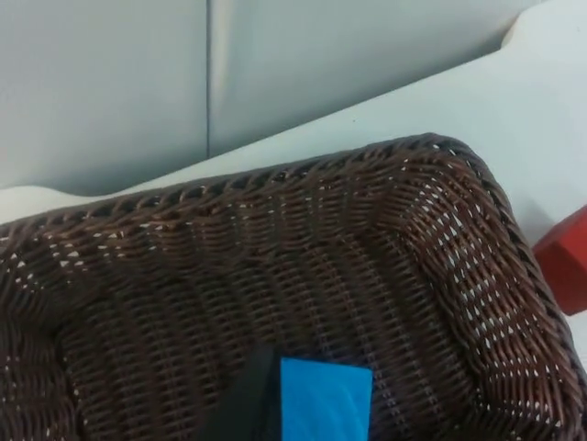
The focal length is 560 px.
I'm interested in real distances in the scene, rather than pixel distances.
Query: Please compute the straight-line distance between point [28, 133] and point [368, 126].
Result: 223 mm.
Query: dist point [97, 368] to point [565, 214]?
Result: 328 mm.
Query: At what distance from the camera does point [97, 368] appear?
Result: 304 mm.
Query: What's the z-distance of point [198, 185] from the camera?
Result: 296 mm.
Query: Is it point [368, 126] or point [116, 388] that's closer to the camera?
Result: Point [116, 388].
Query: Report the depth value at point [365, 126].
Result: 410 mm.
